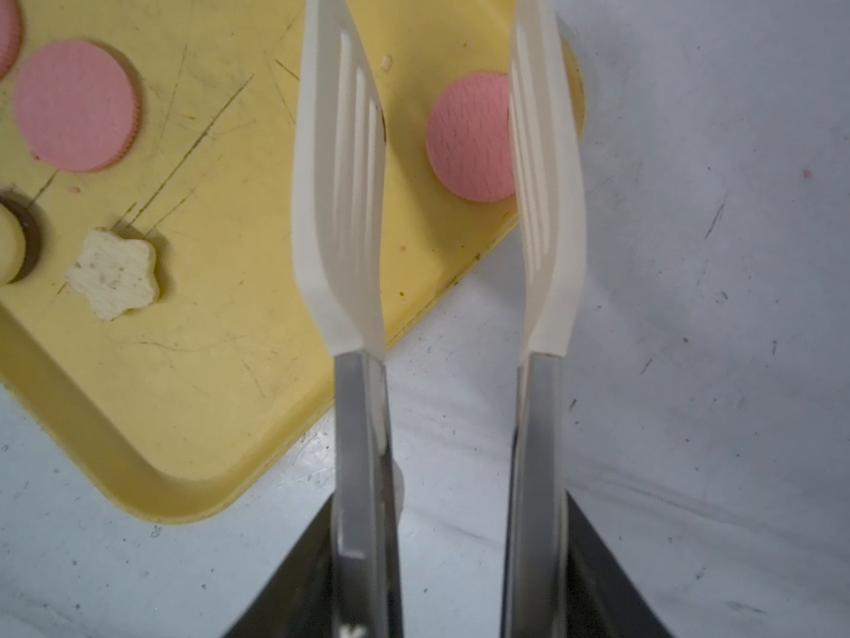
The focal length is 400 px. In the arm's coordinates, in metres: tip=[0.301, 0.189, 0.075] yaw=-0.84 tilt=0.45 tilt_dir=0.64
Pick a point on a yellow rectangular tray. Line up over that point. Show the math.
Yellow rectangular tray: pixel (174, 396)
Where the gripper would land: (445, 419)
Offset right in the image ≈ -0.104 m
Offset up in the image ≈ 0.008 m
Image right, in the arm's axes = (cos(yaw), sin(yaw)) = (cos(-0.84), sin(-0.84)) = (0.667, -0.745)
Image up, in the arm's axes = (-sin(yaw), cos(yaw)) = (0.745, 0.667)
Move = offset right * image right + offset up * image up = -0.104 * (0.667, -0.745) + 0.008 * (0.745, 0.667) = (-0.063, 0.083) m
Target = tip + move = (0.301, 0.189) + (-0.063, 0.083) = (0.238, 0.272) m
Length of the move = sqrt((-0.063)^2 + 0.083^2) = 0.104 m
Lined up already (within 0.02 m)? 0.104 >= 0.02, so no
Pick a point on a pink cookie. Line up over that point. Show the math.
Pink cookie: pixel (467, 129)
Where the gripper would land: (445, 419)
Offset right in the image ≈ 0.007 m
Offset up in the image ≈ 0.101 m
Image right, in the arm's axes = (cos(yaw), sin(yaw)) = (cos(-0.84), sin(-0.84)) = (0.667, -0.745)
Image up, in the arm's axes = (-sin(yaw), cos(yaw)) = (0.745, 0.667)
Move = offset right * image right + offset up * image up = 0.007 * (0.667, -0.745) + 0.101 * (0.745, 0.667) = (0.080, 0.062) m
Target = tip + move = (0.301, 0.189) + (0.080, 0.062) = (0.381, 0.251) m
Length of the move = sqrt(0.080^2 + 0.062^2) = 0.101 m
Lined up already (within 0.02 m)? 0.101 >= 0.02, so no
